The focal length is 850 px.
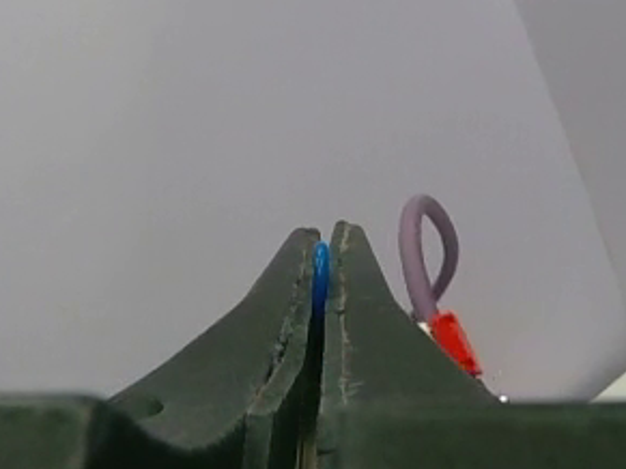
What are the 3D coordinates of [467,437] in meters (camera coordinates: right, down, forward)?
(0.006, 0.008, 0.034)

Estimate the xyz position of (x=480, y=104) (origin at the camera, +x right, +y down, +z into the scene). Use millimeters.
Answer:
(174, -135, 864)

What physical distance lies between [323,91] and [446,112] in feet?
0.457

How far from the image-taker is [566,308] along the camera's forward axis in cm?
97.2

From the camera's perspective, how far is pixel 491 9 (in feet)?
2.773

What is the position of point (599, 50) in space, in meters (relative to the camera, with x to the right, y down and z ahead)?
(0.281, -0.180, 0.805)

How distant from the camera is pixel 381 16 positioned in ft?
2.610

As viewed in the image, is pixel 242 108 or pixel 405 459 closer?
pixel 405 459

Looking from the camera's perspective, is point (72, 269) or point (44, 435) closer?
point (44, 435)

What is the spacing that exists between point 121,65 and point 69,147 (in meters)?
0.080

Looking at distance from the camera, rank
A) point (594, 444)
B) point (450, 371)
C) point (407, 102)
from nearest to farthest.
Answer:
point (594, 444) < point (450, 371) < point (407, 102)

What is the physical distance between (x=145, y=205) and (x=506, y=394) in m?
0.467

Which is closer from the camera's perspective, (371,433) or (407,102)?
(371,433)

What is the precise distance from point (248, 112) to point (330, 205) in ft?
0.405

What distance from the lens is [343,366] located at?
0.087 m

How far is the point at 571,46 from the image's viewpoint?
32.78 inches

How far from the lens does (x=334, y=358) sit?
0.292 ft

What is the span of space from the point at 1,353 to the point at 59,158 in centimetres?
16.7

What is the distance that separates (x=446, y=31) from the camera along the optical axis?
829 mm

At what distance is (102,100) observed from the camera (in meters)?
0.708

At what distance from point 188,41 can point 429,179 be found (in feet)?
0.928

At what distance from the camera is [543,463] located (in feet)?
0.108

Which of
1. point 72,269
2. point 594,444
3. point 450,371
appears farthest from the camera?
point 72,269
